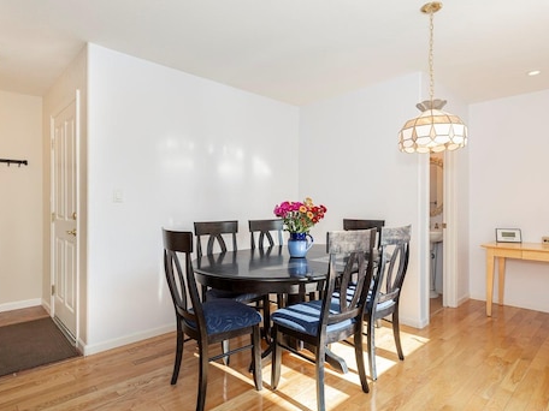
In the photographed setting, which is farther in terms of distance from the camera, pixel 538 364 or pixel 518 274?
pixel 518 274

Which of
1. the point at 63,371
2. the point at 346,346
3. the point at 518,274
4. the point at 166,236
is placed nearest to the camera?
the point at 166,236

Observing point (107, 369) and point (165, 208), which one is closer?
point (107, 369)

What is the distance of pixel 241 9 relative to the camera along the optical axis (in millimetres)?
2187

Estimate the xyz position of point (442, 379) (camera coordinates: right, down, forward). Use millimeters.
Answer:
(1112, 1151, 2249)

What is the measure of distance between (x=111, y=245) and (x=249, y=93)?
2.15 metres

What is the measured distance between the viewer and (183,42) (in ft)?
8.69

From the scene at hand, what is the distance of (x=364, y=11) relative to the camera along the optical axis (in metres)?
2.19

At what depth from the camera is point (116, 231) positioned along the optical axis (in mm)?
2821

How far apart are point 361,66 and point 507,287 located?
3.02 meters

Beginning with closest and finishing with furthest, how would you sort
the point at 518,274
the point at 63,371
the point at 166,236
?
the point at 166,236, the point at 63,371, the point at 518,274

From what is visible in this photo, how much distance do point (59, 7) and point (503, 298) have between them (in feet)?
16.2

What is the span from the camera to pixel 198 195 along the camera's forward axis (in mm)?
3359

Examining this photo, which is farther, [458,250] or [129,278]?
[458,250]

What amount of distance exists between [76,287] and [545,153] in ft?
15.7

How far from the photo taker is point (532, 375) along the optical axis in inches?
89.9

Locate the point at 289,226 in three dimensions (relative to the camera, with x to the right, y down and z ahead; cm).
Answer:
(11, 16, 253)

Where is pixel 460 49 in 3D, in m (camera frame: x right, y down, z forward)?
(1.47, -1.23, 2.70)

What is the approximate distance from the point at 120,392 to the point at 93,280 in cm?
93

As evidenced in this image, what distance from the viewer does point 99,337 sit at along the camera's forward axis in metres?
2.72

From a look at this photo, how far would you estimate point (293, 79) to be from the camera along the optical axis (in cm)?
345

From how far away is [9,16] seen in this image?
2295 mm

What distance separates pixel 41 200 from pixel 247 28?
10.5 ft
